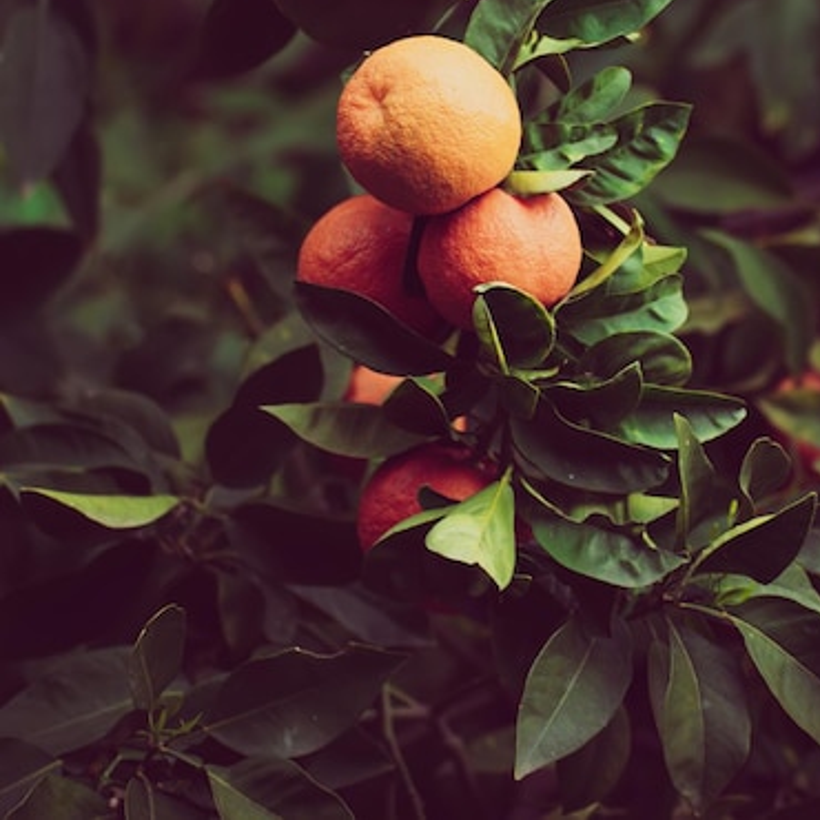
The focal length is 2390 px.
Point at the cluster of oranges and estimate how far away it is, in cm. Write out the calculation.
Pixel: (431, 231)
Edge pixels: (417, 510), (439, 36)
Span in the image = √((439 - 417)² + (510 - 36)²) = 475 px
Real span ≈ 17.6 cm
Depth = focal length · real span / span in the image = 2390 · 17.6 / 475 = 88.6 cm
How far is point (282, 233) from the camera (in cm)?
120.8
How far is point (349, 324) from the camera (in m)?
0.91
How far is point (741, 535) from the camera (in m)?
0.91
